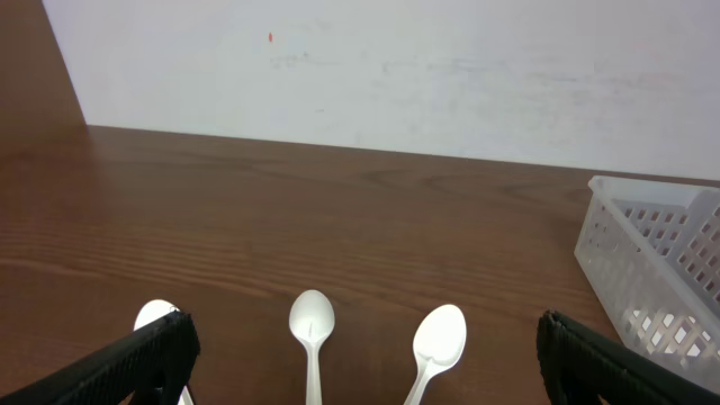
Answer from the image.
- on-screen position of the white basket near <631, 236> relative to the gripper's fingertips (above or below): above
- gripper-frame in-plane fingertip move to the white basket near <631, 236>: right: 21.6 cm and down: 8.0 cm
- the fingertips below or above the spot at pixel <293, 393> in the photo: above
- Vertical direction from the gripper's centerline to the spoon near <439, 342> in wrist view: down
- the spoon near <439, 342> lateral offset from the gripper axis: right: 5.9 cm
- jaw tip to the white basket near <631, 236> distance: 29.2 cm
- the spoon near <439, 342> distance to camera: 27.9 cm
